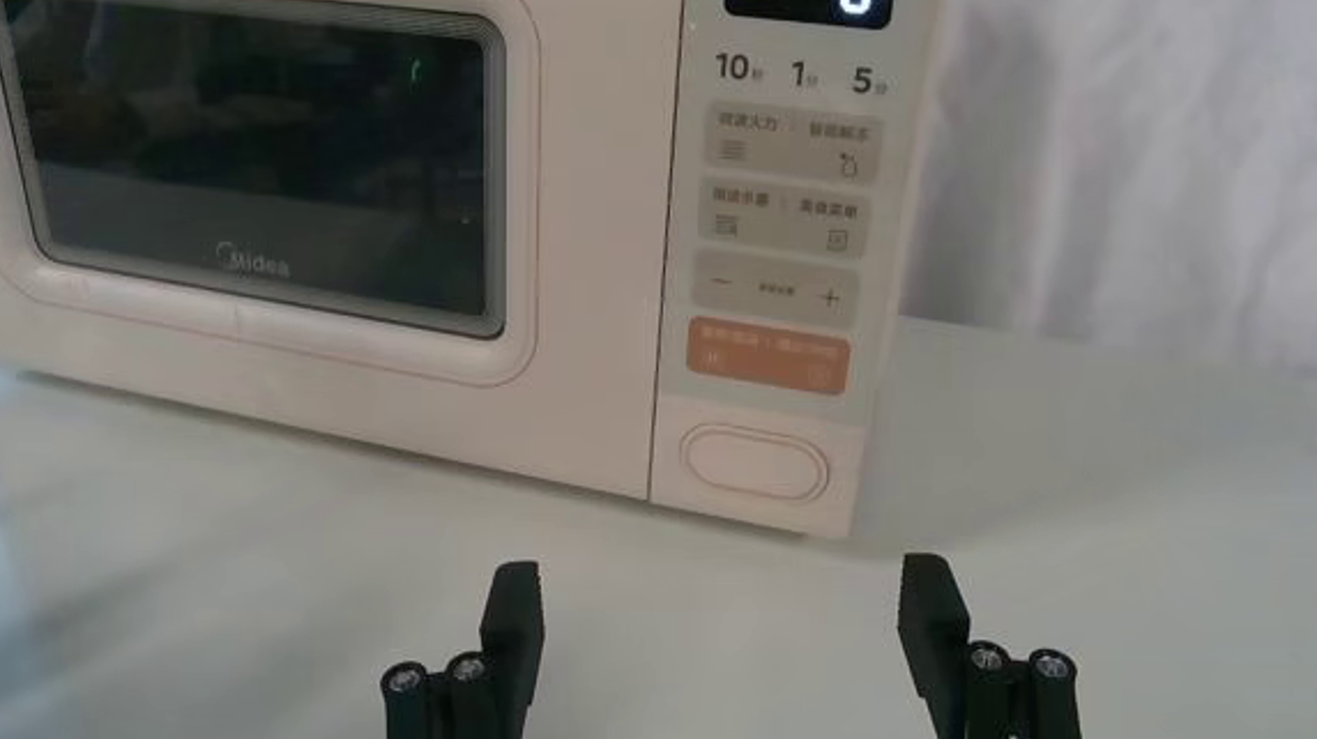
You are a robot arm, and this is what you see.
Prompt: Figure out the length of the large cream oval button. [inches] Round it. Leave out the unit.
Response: 2

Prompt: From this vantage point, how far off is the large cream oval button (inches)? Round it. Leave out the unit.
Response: 14

